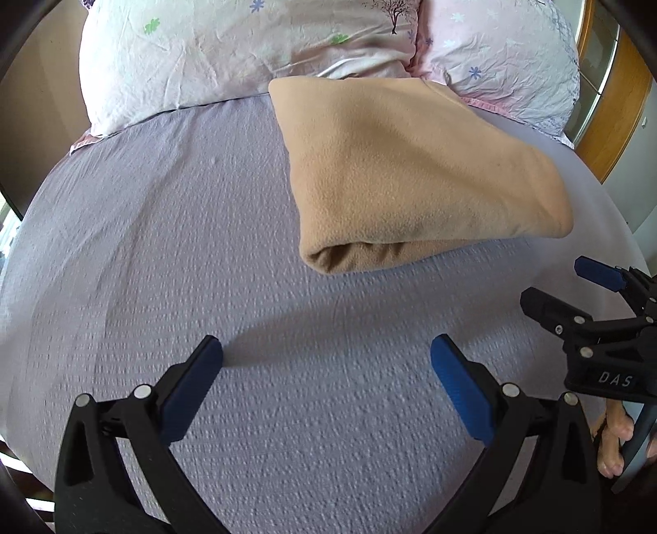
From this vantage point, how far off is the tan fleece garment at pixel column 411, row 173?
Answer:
110 millimetres
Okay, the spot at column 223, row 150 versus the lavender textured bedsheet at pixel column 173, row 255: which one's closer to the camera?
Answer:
the lavender textured bedsheet at pixel column 173, row 255
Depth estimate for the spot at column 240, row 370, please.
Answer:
109 millimetres
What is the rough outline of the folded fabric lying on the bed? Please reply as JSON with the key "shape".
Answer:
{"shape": "roughly rectangular with rounded corners"}
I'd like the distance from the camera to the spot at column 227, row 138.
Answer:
213 millimetres
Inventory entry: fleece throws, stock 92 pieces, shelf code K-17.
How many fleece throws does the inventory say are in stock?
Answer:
92 pieces
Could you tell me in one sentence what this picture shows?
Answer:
Black grippers with blue-tipped fingers reach over a bed that has patterned pillows and a folded piece of soft fabric on it.
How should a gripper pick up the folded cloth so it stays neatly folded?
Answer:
Pinch all the layers together at a folded edge and lift slowly.
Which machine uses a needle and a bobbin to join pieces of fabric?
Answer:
A sewing machine
